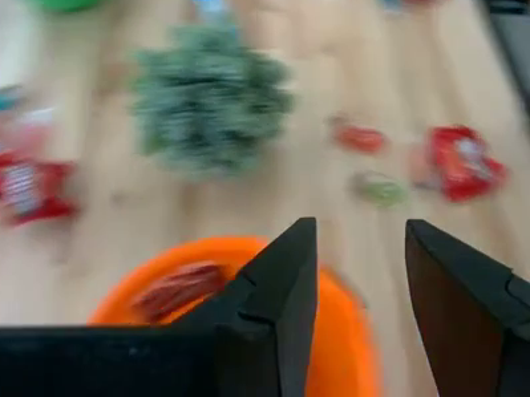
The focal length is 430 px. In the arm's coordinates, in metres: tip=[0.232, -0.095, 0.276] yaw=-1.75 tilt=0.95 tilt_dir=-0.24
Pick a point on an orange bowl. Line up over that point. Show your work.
Orange bowl: at (342, 365)
Where the gripper would land: (309, 384)
Gap right in the picture ≈ 0.015 m
Gap up in the picture ≈ -0.002 m
Picture right, in the arm's axes = (cos(yaw), sin(yaw)) = (cos(-1.75), sin(-1.75)) = (-0.178, -0.984)
Picture up, in the arm's axes = (-sin(yaw), cos(yaw)) = (0.984, -0.178)
Move = gap right * picture right + gap up * picture up = 0.015 * (-0.178, -0.984) + (-0.002) * (0.984, -0.178) = (-0.005, -0.014) m
New position = tip + move = (0.232, -0.095) + (-0.005, -0.014) = (0.227, -0.109) m
Distance to move = sqrt((-0.005)^2 + (-0.014)^2) = 0.015 m
Lined up before the move (within 0.02 m)? 0.015 < 0.02, so yes
